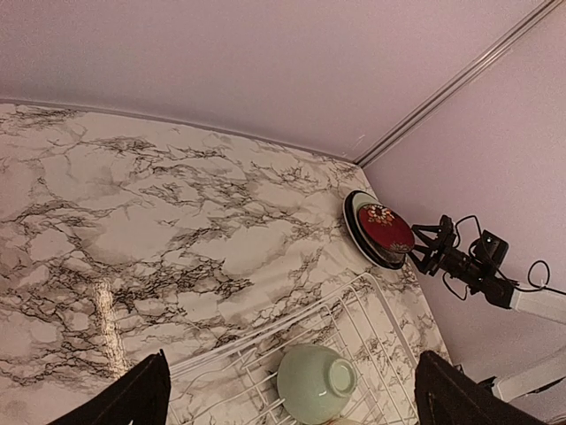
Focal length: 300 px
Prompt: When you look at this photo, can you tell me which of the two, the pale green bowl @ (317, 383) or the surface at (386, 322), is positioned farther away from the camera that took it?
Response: the surface at (386, 322)

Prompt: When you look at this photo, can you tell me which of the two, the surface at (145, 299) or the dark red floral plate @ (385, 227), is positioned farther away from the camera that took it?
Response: the dark red floral plate @ (385, 227)

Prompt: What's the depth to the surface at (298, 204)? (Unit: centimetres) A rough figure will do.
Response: 62 centimetres

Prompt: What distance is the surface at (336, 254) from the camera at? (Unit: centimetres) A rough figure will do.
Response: 61 centimetres

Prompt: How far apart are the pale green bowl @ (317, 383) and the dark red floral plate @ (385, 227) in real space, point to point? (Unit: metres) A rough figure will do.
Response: 0.45 metres

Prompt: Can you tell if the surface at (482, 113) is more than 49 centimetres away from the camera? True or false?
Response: true

